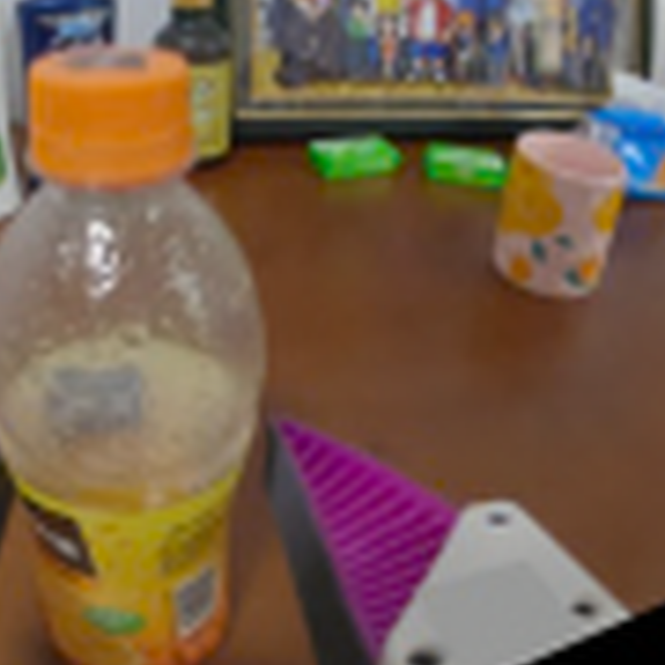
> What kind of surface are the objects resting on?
A brown tabletop
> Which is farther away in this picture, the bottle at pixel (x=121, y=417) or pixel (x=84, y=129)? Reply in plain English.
Between the bottle at pixel (x=121, y=417) and pixel (x=84, y=129), the object deeper in the scene is the bottle at pixel (x=121, y=417).
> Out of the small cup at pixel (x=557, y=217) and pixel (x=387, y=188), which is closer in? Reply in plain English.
Between the small cup at pixel (x=557, y=217) and pixel (x=387, y=188), the lens is nearest to the small cup at pixel (x=557, y=217).
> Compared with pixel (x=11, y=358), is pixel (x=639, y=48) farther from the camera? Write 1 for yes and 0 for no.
1
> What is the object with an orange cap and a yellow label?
A plastic drink bottle
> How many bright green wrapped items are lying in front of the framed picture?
There are two bright green items.
